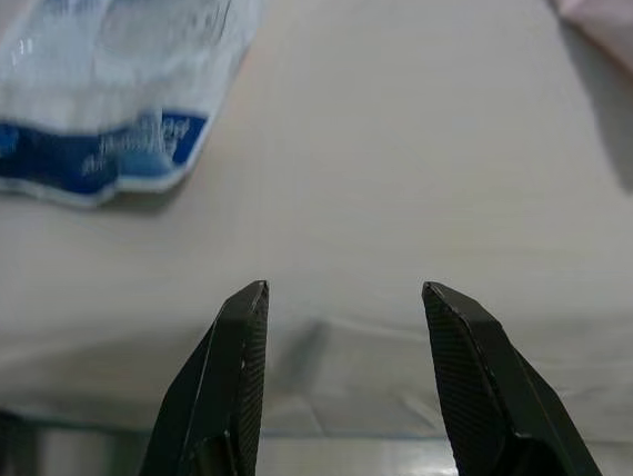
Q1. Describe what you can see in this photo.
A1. Two black gripper fingers reach in from the bottom of the view over a pale, off-white surface. A shiny blue and white plastic packet lies at the upper left, and part of a pale pinkish object shows at the upper right corner. The pale covering looks creased near the front edge of the surface.

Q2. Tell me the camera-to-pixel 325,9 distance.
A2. 27.4 centimeters

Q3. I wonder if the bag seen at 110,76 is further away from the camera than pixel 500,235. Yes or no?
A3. Yes

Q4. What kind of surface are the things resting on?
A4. A pale, off-white covered surface

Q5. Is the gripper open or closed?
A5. The gripper is open, with a clear gap between its two fingers.

